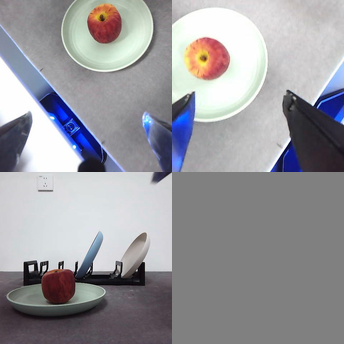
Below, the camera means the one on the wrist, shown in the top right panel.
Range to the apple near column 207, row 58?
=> 37.7 cm
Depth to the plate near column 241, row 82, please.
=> 41.2 cm
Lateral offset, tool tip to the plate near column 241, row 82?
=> right 0.3 cm
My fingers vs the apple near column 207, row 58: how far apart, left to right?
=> left 5.2 cm
